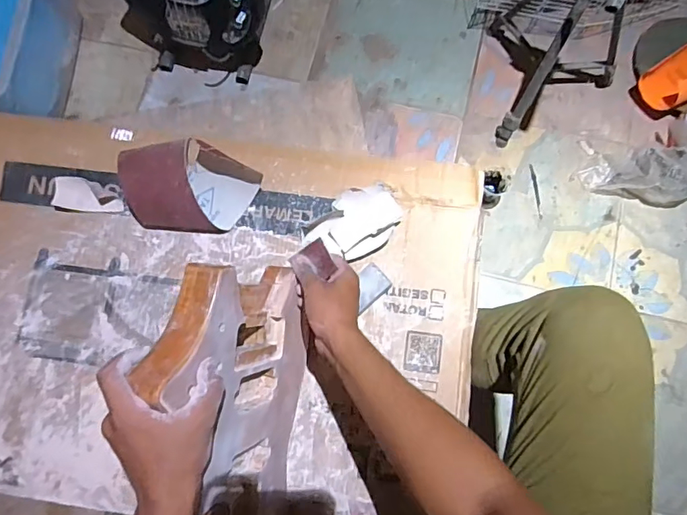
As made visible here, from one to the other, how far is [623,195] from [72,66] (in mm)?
1360

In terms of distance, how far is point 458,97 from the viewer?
122.4 cm

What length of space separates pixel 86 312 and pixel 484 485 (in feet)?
1.914

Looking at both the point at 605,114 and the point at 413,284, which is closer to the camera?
the point at 413,284

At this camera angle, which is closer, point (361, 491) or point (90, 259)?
point (361, 491)

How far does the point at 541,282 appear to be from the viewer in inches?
42.88

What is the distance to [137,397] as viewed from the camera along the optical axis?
415 millimetres

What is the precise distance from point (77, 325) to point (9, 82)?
65.2 cm

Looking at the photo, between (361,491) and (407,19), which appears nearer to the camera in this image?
(361,491)

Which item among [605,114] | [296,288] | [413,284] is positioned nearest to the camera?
[296,288]

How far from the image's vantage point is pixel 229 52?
3.726 feet

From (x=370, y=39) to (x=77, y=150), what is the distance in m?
0.777

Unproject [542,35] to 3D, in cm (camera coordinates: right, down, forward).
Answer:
(49.2, -54.9, 120.9)

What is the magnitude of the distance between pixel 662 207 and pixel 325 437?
94.8 centimetres

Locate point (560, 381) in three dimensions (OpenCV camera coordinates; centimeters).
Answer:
(22.0, 12.6, 49.5)

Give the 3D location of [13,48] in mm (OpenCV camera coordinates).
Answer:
(-689, -437, 1045)

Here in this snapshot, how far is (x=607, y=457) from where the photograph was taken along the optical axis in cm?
45.9

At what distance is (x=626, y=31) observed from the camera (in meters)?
1.212

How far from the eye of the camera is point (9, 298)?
717 millimetres

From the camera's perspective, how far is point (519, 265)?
1.117 m

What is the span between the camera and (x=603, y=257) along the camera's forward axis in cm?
111.1

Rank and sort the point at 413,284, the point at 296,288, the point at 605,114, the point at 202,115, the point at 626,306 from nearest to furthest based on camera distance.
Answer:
the point at 626,306 → the point at 296,288 → the point at 413,284 → the point at 202,115 → the point at 605,114

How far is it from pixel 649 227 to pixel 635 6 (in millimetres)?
536
